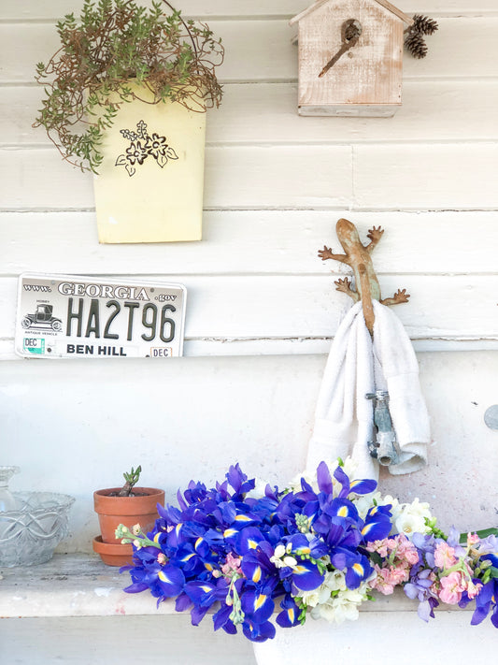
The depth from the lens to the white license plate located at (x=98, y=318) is 2.12 m.
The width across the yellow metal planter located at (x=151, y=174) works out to 0.18 m.
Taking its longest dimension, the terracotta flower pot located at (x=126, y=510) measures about 0.12 m.
